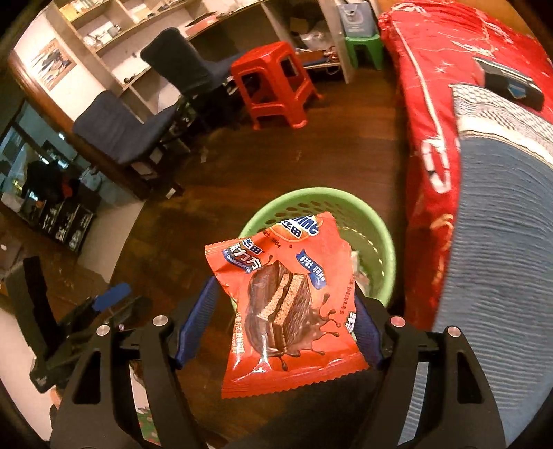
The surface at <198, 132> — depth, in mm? 1538 millimetres or so.
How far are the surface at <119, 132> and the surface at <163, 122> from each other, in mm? I get 470 millimetres.
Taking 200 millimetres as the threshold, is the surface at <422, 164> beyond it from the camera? Yes
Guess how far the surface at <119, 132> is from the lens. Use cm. 106.2 centimetres or so.
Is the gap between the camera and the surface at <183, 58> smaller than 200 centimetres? Yes
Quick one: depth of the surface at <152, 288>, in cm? Around 99.7 centimetres.
